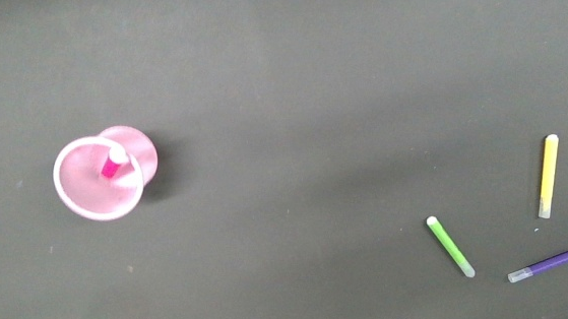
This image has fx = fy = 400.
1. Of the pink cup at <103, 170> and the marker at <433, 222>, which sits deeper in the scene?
the marker
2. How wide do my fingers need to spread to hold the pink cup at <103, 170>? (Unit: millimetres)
~118 millimeters
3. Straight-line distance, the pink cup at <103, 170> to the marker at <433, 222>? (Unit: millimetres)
~456 millimeters
